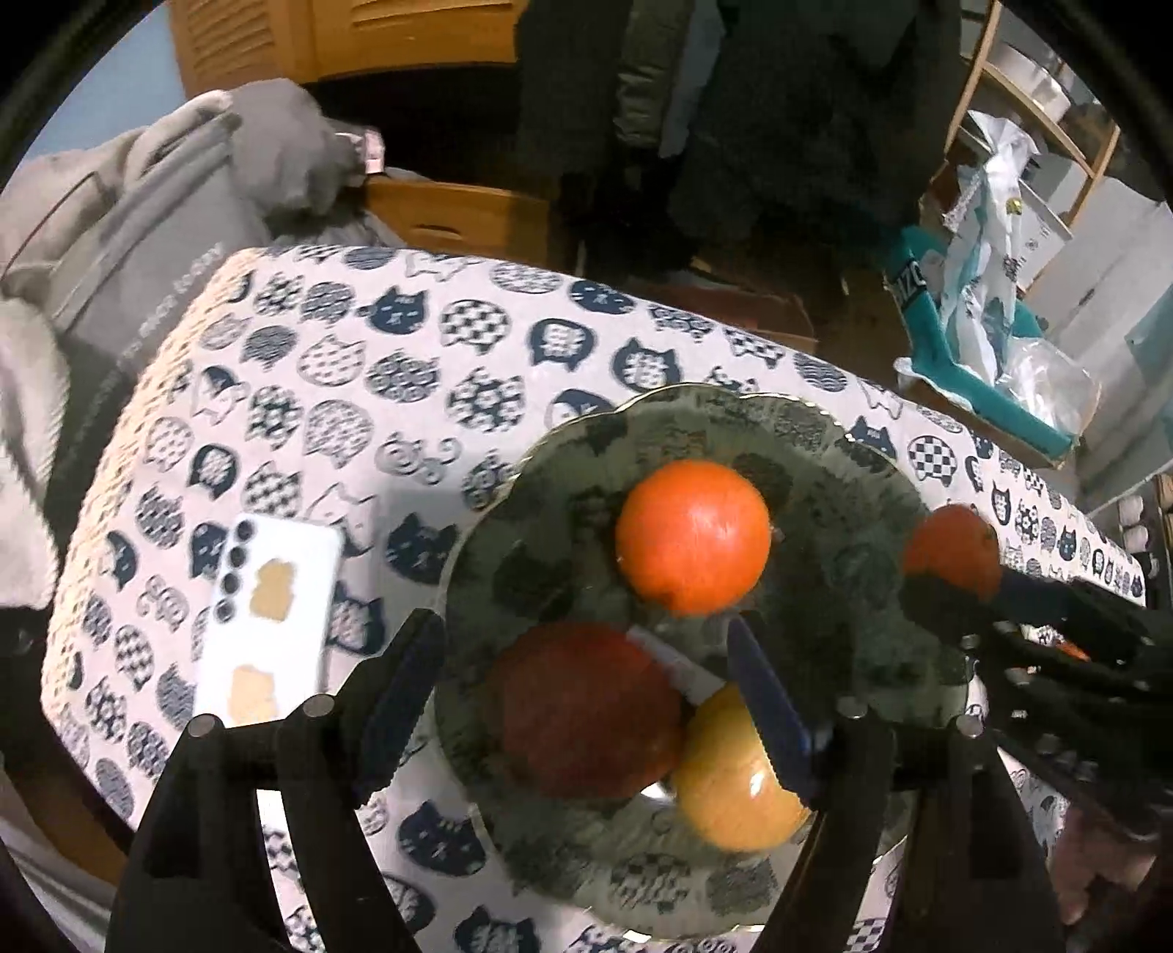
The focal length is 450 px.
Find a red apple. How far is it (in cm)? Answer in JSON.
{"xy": [586, 711], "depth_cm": 13.3}
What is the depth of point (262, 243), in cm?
27.5
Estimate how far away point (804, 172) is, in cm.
36.5
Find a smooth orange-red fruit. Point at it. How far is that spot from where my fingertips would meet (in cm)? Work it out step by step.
Where the fingertips would meet: pixel (582, 612), depth ≈ 13.1 cm
Smooth orange-red fruit: pixel (693, 535), depth ≈ 17.0 cm
Forward = object depth - fingertip depth = 17.0 - 13.1 = 3.9 cm
Right of the fingertips ≈ 4.3 cm
Down from the fingertips ≈ -1.9 cm
Straight-line distance = √(forward² + right² + down²) = √(3.9² + 4.3² + (-1.9)²) = 6.1 cm
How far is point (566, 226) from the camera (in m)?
0.603
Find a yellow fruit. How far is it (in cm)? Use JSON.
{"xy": [734, 778], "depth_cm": 12.3}
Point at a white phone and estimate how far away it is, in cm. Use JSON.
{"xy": [267, 624], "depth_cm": 17.2}
